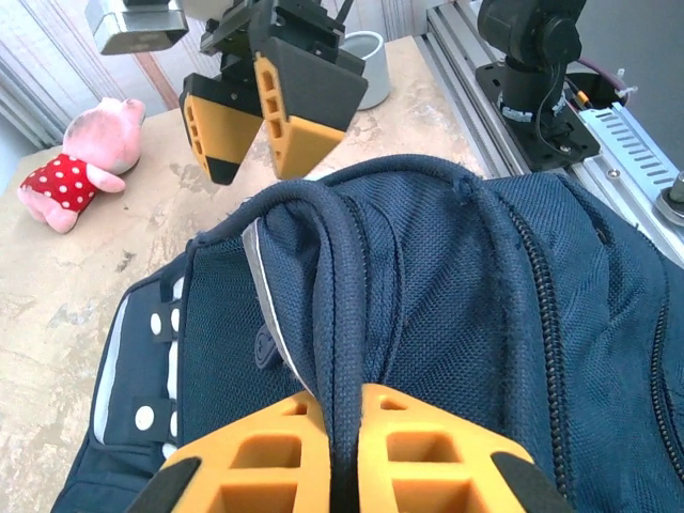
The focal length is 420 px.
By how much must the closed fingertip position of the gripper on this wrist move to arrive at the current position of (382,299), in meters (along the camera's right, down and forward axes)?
(0.010, -0.023, 0.004)

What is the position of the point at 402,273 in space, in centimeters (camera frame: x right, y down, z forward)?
(1.5, 0.5, 10.0)

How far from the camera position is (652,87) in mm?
465

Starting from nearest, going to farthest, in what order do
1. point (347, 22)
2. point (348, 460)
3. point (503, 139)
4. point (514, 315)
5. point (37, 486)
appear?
point (348, 460)
point (514, 315)
point (37, 486)
point (503, 139)
point (347, 22)

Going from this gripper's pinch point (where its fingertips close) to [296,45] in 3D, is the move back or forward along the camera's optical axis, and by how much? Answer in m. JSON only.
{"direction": "forward", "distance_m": 0.119}

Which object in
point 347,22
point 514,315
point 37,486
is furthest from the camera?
point 347,22

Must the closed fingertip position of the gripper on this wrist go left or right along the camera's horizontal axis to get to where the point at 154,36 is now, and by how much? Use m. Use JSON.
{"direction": "left", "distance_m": 0.096}

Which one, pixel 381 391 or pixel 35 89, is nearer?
pixel 381 391

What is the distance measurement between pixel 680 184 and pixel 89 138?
26.34 inches

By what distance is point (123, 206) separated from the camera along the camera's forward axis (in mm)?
571

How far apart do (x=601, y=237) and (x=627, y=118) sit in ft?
1.389

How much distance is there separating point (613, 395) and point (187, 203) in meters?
0.523

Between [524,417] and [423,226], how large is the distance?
4.9 cm

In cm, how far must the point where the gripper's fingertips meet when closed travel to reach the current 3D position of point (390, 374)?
1.3

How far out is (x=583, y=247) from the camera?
0.110 metres

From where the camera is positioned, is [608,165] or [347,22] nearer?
[608,165]

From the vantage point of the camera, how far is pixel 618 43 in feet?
1.725

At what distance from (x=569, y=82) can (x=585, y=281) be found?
49.1 centimetres

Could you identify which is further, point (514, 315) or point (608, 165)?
point (608, 165)

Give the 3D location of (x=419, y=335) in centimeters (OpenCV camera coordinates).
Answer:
(1.9, 1.9, 9.7)

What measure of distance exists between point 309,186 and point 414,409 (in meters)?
0.053

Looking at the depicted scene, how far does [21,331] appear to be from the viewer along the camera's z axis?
478 millimetres

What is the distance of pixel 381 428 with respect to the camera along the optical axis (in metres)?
0.072

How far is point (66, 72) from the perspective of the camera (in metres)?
0.698

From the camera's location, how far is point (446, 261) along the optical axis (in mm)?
102

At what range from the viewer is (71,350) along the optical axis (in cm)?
44.5

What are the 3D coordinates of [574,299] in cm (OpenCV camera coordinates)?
(5.8, 1.1, 10.1)
